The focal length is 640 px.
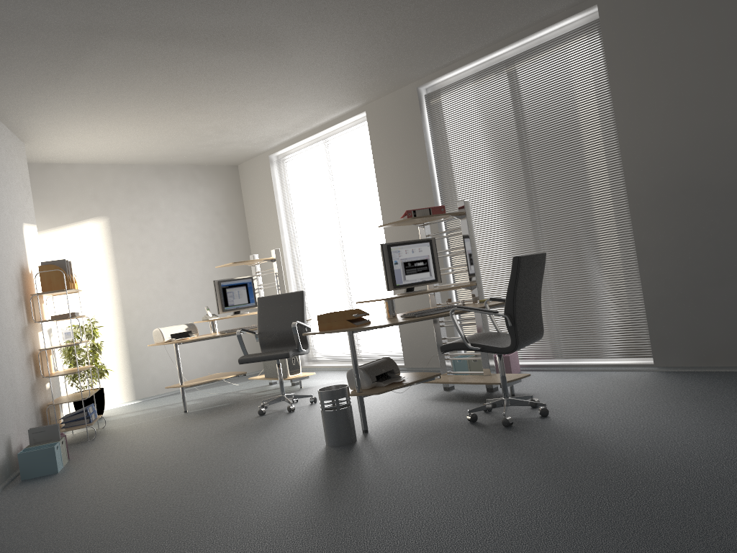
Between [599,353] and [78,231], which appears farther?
[78,231]

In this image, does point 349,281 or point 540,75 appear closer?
point 540,75

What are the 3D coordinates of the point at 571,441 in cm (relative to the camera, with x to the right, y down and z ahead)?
(111, 90, 348)

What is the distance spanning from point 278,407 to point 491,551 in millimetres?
3919

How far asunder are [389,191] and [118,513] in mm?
4475

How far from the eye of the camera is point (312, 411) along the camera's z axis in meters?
5.50

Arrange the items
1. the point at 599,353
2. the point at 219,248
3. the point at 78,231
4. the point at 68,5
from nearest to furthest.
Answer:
the point at 68,5
the point at 599,353
the point at 78,231
the point at 219,248

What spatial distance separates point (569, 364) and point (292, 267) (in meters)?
4.21

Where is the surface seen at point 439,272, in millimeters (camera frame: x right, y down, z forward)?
(580, -32, 5222)

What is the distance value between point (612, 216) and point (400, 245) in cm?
177

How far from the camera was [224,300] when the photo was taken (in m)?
7.05

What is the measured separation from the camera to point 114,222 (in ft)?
26.1

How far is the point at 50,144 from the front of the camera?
6781mm

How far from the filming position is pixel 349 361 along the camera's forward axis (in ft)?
26.0

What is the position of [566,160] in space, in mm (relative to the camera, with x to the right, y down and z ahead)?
(1693, -990, 5471)

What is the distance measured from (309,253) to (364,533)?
588 cm

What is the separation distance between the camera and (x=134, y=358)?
7939 millimetres

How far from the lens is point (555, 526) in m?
2.42

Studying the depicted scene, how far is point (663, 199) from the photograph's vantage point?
15.8 ft

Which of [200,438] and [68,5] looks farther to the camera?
[200,438]

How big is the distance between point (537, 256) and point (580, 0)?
2354mm

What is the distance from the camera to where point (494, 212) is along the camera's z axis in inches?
240

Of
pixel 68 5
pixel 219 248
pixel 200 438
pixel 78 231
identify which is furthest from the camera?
pixel 219 248
